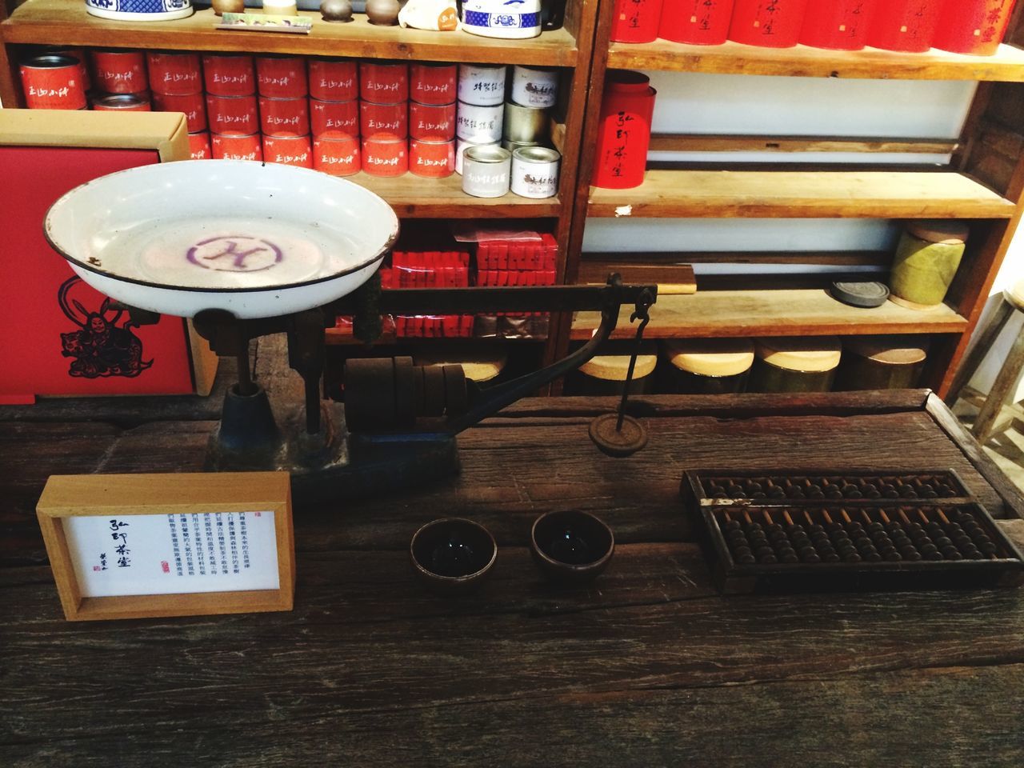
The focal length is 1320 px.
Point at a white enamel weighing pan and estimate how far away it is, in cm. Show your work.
Pixel: (222, 237)
Edge pixels: (44, 230), (394, 240)
Size in pixels = sqrt((394 - 44)**2 + (240 - 230)**2) = 350 px
Physical size ~ 27.1 cm
Depth = focal length * physical size / size in pixels = 1320 * 27.1 / 350 = 102.2 cm
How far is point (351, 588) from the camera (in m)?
1.03
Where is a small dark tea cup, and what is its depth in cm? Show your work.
Pixel: (453, 554)
Edge pixels: (410, 556), (497, 552)
Size in pixels = sqrt((497 - 410)**2 + (556 - 552)**2) = 87 px
Physical size ~ 6.9 cm
Depth = focal length * physical size / size in pixels = 1320 * 6.9 / 87 = 104.7 cm
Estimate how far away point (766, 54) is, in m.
1.64
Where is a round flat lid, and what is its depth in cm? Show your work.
Pixel: (710, 355)
Edge pixels: (665, 352), (753, 358)
Size in pixels = sqrt((753 - 665)**2 + (358 - 352)**2) = 88 px
Physical size ~ 13.2 cm
Depth = focal length * physical size / size in pixels = 1320 * 13.2 / 88 = 198.0 cm
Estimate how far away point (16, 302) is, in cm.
115.0
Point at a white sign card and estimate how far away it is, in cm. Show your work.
Pixel: (173, 552)
Edge pixels: (70, 554), (275, 552)
Size in pixels = sqrt((275 - 70)**2 + (554 - 552)**2) = 205 px
Physical size ~ 15.1 cm
Depth = focal length * physical size / size in pixels = 1320 * 15.1 / 205 = 97.2 cm
